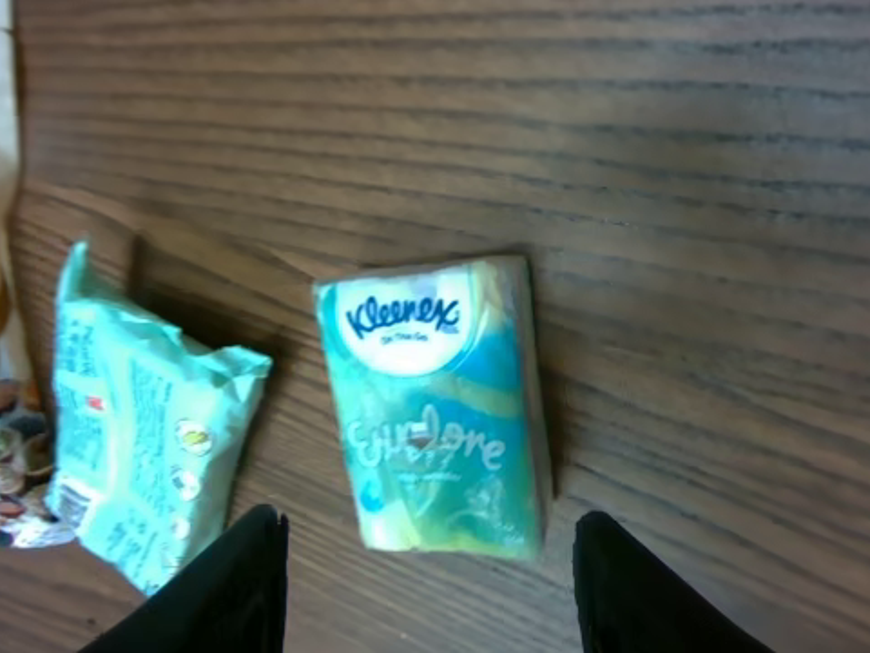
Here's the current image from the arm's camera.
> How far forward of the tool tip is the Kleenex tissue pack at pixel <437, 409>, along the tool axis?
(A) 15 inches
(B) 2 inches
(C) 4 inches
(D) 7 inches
B
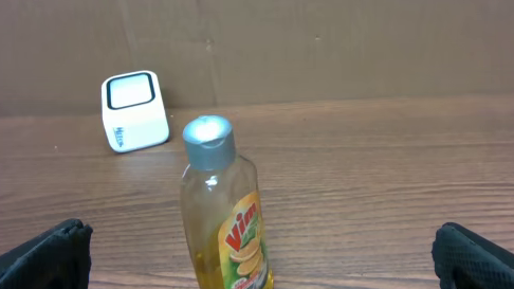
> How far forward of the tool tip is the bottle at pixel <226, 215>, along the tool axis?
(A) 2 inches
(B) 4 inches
B
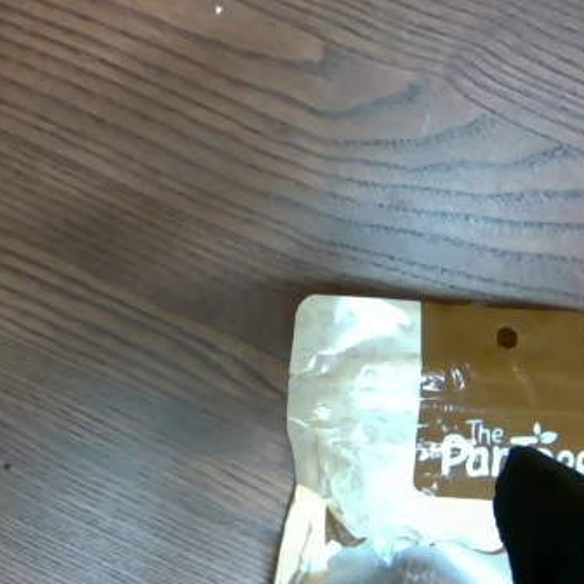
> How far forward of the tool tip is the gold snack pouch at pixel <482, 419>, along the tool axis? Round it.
3 inches
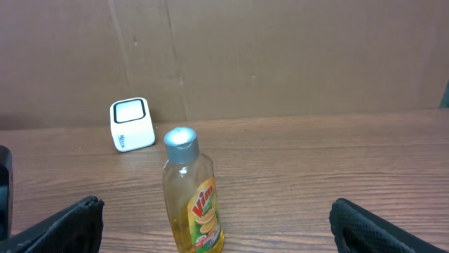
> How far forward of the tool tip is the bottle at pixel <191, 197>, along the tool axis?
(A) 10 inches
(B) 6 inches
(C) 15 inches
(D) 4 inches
D
